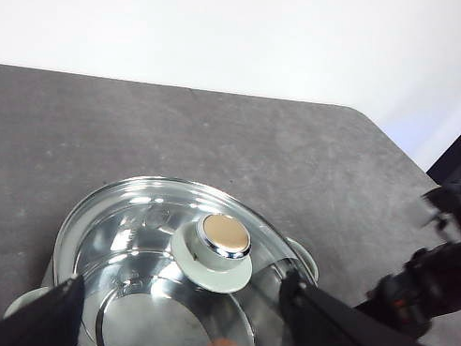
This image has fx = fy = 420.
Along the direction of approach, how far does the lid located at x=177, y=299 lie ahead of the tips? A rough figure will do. 11 in
